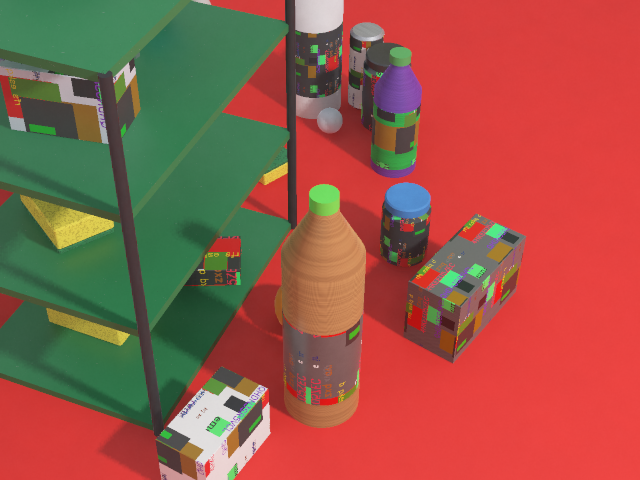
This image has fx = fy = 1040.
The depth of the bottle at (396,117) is 147 cm.
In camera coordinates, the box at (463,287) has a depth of 123 cm.
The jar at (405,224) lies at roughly 134 cm from the camera.
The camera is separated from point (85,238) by 117 cm.
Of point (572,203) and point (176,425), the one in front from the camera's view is point (176,425).
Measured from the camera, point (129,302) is 111 cm away.
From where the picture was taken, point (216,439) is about 108 cm away.
